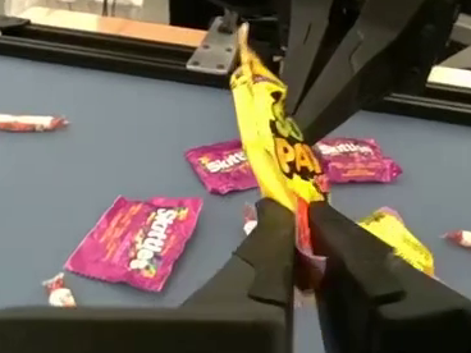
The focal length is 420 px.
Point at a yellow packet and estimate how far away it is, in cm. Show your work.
Pixel: (383, 223)
Opposite edges: (372, 214), (433, 262)
Size in pixels = √((433 - 372)² + (262 - 214)²) = 78 px
True size ≈ 5.7 cm
Depth = focal length · true size / size in pixels = 420 · 5.7 / 78 = 30.7 cm
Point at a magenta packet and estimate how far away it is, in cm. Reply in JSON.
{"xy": [127, 252], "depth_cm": 29.1}
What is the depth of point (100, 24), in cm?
62.0
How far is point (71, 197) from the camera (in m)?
0.334
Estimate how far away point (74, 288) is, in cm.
26.8
